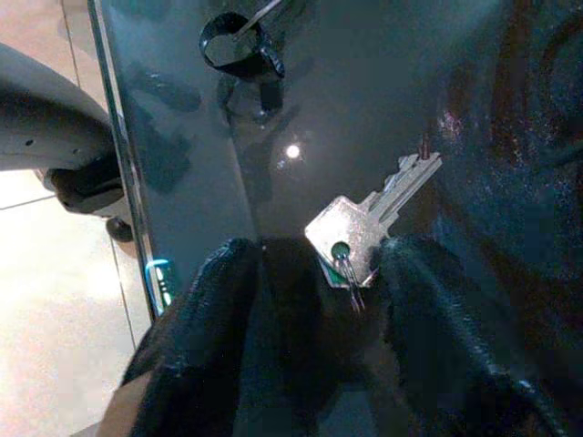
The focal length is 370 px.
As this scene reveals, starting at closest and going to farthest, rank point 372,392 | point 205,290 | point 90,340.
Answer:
1. point 205,290
2. point 372,392
3. point 90,340

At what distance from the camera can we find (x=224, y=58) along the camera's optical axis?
0.111m

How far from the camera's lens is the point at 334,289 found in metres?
0.115

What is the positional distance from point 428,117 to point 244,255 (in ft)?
0.257

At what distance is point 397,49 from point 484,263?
3.00 inches

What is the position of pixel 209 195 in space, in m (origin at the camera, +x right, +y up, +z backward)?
(-0.029, 0.006, -0.127)

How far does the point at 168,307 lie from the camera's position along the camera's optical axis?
72 millimetres

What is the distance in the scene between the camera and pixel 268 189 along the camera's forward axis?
4.93 inches

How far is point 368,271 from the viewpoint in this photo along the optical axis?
10.8 cm

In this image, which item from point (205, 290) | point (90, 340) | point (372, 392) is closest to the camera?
point (205, 290)

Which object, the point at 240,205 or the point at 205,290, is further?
the point at 240,205

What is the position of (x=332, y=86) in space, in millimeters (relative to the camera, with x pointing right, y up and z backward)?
(14, 44, -128)

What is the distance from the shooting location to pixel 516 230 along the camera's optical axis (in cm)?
11.0

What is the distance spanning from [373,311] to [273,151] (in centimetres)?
6.2

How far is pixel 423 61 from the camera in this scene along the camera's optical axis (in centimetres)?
12.4

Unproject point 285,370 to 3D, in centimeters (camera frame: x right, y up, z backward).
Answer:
(-0.2, -4.6, -10.9)

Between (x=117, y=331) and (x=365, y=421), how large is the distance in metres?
0.739

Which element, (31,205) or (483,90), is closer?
(483,90)

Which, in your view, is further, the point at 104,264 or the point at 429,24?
the point at 104,264

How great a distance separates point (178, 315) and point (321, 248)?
5.3 centimetres

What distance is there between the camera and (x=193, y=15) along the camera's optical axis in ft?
0.472

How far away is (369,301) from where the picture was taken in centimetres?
11.3

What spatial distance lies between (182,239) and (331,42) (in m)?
0.086
